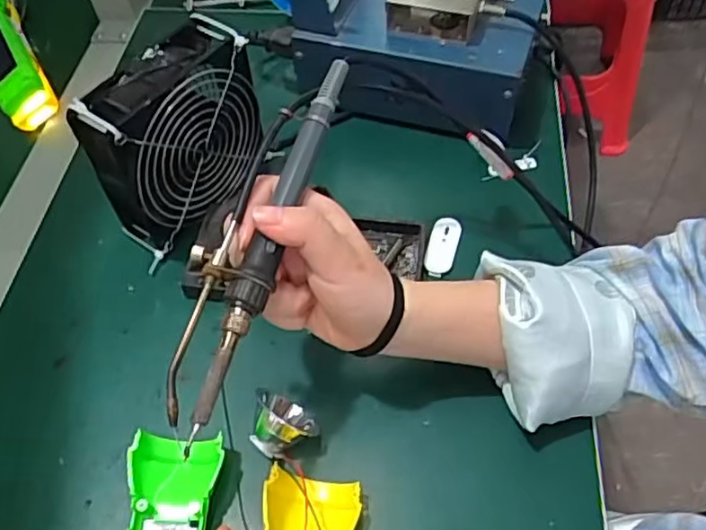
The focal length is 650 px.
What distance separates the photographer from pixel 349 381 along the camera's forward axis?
40.4cm

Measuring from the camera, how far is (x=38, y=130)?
56.9cm

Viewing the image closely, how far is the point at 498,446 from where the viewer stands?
0.380 metres

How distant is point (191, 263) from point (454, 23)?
0.879 feet

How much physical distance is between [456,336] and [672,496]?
2.926 ft

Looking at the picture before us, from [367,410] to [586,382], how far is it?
12.8 centimetres

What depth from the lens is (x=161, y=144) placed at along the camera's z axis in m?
0.406

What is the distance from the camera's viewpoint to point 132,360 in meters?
0.421

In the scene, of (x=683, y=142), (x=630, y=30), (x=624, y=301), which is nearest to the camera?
(x=624, y=301)

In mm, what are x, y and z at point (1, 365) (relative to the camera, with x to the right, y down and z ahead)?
(-229, 65, 417)

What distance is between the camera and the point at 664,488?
1.048 meters

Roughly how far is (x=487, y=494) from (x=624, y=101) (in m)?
1.329

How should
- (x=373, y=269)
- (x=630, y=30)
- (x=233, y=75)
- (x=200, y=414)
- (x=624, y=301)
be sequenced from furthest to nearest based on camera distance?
1. (x=630, y=30)
2. (x=233, y=75)
3. (x=624, y=301)
4. (x=373, y=269)
5. (x=200, y=414)

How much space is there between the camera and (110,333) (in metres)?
0.434

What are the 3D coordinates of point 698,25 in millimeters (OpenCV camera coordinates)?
(982, -681, 1864)

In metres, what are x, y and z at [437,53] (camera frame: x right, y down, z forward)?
(0.063, -0.157, 0.483)

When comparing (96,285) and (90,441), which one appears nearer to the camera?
(90,441)

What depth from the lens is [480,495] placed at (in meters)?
0.366

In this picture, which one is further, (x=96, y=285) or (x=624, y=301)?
(x=96, y=285)

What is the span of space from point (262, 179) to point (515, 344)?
16.0cm

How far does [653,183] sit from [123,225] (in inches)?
52.45

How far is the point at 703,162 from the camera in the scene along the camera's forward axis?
153.4 centimetres

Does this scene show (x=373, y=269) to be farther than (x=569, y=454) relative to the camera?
No
